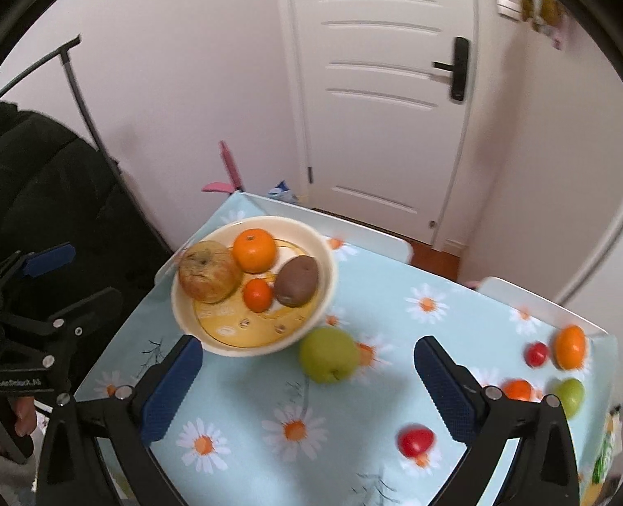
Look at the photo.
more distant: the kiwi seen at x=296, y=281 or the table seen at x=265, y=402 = kiwi
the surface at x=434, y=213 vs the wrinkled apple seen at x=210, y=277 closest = wrinkled apple seen at x=210, y=277
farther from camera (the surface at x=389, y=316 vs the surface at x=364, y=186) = surface at x=364, y=186
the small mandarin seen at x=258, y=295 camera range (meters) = 0.26
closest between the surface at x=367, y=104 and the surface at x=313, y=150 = surface at x=367, y=104
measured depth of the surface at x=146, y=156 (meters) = 0.59
